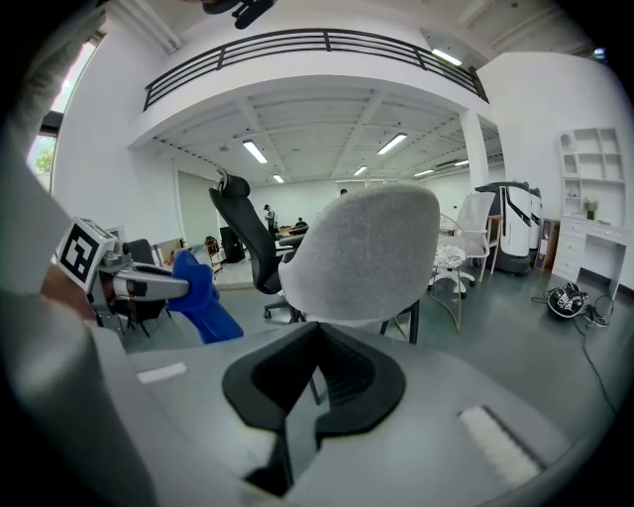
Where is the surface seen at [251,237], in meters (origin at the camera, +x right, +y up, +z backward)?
(-0.369, 0.083, -0.784)

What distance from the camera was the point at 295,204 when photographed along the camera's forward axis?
16.866 feet

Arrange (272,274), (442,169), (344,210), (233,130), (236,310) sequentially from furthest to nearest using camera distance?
(442,169) → (233,130) → (236,310) → (272,274) → (344,210)

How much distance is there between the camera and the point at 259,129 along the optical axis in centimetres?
214.8

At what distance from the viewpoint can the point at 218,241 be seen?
13.603ft

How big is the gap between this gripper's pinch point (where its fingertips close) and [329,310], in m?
0.222

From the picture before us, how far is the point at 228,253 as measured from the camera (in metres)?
4.056

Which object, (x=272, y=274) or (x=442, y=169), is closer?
(x=272, y=274)

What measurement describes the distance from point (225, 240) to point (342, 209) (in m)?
4.642

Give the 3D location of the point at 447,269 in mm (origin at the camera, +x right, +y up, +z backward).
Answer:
(1302, -178, -1233)

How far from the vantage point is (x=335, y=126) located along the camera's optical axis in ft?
8.098

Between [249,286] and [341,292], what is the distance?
6.924 ft

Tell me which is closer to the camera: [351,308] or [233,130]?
[351,308]

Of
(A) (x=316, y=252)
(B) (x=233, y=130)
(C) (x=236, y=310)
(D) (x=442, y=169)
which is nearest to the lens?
(A) (x=316, y=252)

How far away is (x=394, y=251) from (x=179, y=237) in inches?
149.59

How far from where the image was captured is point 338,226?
0.223 m

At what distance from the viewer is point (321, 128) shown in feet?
8.595

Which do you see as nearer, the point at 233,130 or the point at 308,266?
the point at 308,266

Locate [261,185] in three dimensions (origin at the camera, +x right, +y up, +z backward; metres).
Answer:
(-2.073, 2.420, -4.993)

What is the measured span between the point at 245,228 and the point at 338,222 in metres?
0.709

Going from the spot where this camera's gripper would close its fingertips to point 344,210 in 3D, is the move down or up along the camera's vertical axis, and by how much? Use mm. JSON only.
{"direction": "up", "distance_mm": 113}

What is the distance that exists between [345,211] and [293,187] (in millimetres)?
5407

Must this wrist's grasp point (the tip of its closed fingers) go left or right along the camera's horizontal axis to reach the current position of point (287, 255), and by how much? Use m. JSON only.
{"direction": "left", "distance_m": 0.106}

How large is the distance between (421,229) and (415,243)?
0.089 ft

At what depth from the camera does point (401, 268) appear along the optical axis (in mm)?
252

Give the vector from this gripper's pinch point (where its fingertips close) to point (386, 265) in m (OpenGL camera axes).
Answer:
(0.125, 0.029, -0.138)

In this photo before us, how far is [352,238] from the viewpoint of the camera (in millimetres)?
226
